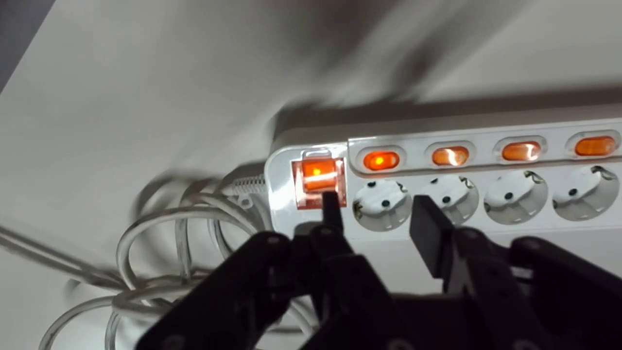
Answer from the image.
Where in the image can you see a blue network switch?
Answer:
This image doesn't seem to have a blue network switch in it.
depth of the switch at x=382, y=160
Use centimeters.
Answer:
Estimated at 22.3 cm.
